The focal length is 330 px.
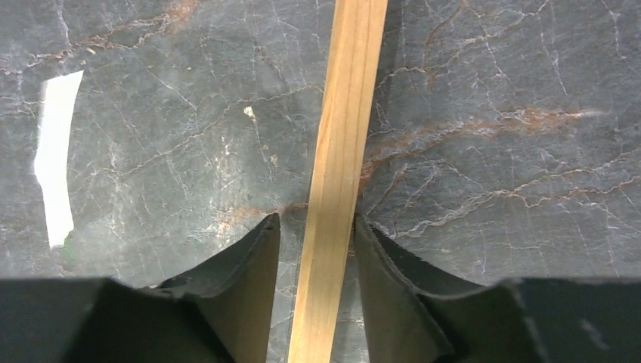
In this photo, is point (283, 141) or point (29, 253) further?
point (29, 253)

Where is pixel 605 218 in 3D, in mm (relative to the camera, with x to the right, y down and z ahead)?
(122, 15, 138)

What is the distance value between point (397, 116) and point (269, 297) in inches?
3.59

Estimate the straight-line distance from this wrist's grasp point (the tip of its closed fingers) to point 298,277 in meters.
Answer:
0.034

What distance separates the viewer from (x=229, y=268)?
0.085 m

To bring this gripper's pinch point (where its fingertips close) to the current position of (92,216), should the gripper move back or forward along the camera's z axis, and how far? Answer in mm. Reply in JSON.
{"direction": "forward", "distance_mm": 25}

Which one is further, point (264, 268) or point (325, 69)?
point (325, 69)

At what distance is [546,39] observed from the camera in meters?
0.130

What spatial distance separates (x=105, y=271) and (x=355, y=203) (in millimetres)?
146

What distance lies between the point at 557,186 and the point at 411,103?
0.072m

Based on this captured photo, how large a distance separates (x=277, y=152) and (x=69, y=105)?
0.367 feet

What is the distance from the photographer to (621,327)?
31mm

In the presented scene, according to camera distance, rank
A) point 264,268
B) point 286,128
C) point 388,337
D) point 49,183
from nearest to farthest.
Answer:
1. point 388,337
2. point 264,268
3. point 286,128
4. point 49,183

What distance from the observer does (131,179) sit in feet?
0.548

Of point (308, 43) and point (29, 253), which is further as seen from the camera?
point (29, 253)

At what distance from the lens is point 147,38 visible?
0.503ft

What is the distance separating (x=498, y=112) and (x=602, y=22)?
4.9 centimetres

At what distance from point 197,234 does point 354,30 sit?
4.76 inches

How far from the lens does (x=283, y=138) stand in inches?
5.98

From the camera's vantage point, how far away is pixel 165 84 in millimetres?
156

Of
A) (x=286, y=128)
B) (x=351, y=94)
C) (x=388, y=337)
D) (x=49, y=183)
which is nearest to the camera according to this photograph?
(x=388, y=337)

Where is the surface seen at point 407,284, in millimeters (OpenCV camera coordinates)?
(19, 22, 70)

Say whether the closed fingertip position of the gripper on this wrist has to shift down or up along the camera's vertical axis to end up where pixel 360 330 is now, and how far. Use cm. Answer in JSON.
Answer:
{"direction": "down", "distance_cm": 5.7}

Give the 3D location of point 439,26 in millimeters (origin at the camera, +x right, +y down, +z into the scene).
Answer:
(50, -65, 135)

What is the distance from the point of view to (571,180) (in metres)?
0.137

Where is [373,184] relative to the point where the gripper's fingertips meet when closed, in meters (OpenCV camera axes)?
(0.026, -0.016, 0.000)

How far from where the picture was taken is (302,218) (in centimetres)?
15.7
